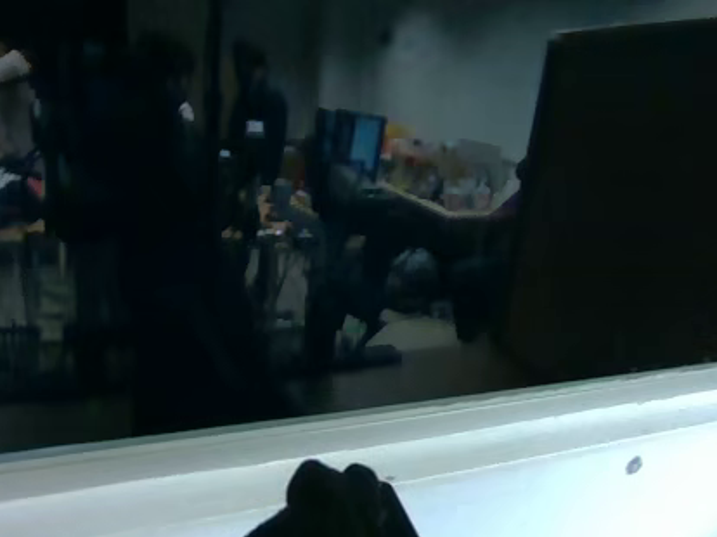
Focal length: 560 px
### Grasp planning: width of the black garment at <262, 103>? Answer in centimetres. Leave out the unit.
3

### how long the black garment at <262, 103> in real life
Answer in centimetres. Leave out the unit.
5

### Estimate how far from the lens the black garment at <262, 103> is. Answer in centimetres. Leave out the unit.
33

